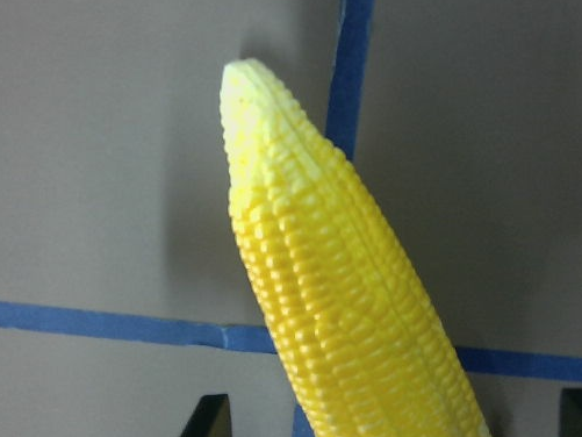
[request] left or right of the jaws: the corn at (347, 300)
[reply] Left!
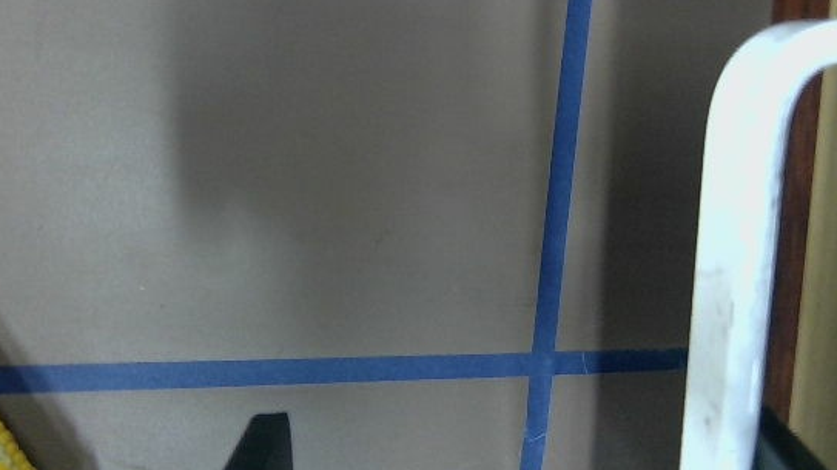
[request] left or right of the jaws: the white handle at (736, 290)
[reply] Right!
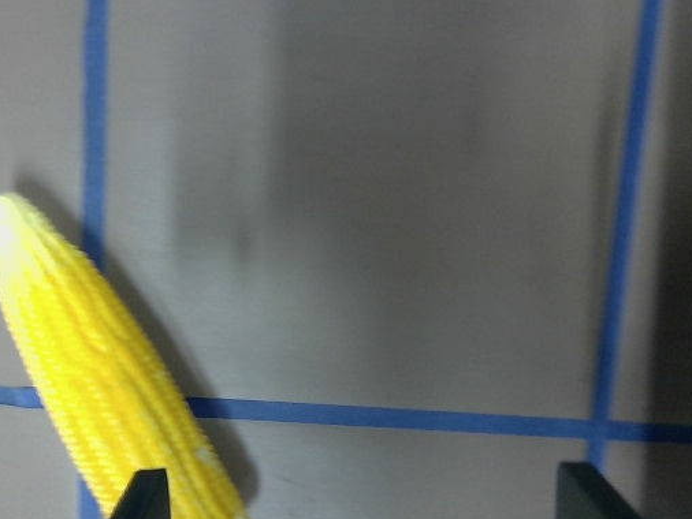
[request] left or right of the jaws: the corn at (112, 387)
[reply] Left!
